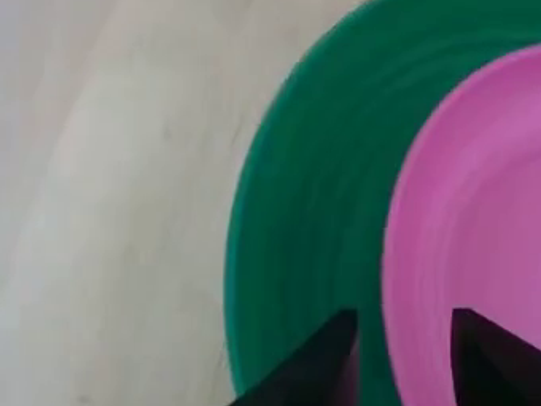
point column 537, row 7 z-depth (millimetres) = 193
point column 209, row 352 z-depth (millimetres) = 178
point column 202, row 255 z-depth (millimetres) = 188
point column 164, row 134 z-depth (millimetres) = 201
